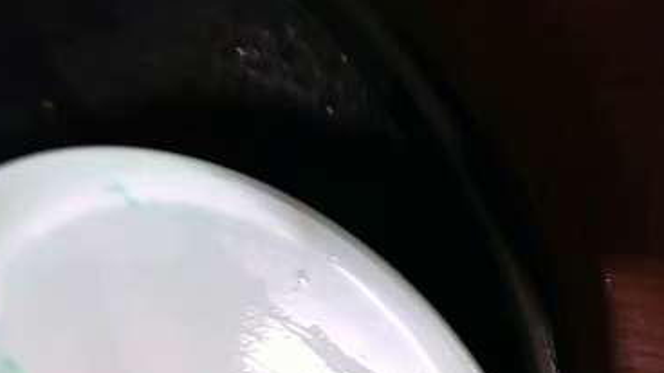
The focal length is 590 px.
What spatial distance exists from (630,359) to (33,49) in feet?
0.523

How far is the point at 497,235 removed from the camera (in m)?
0.127

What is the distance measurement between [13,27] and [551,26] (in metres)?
0.128

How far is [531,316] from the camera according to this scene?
12.7 cm

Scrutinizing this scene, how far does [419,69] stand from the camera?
4.96 inches

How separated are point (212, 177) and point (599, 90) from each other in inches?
3.24

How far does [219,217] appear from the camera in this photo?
0.445ft

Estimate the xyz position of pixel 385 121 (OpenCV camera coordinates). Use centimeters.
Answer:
(1.2, -1.4, 13.0)

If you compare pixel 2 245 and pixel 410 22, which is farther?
pixel 2 245

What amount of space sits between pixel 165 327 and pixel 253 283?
2.9 cm

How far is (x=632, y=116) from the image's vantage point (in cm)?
11.7

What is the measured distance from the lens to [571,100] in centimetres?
11.9

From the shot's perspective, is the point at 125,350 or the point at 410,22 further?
the point at 125,350

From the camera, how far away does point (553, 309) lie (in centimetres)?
12.7

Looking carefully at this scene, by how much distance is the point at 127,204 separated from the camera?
0.469 feet

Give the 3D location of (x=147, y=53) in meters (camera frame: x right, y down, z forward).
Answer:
(-0.044, -0.032, 0.141)

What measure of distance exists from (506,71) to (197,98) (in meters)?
0.070

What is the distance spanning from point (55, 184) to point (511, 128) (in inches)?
4.27

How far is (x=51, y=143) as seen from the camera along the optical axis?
15.3 cm

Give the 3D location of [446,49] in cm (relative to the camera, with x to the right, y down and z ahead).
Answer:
(2.4, -2.8, 12.4)
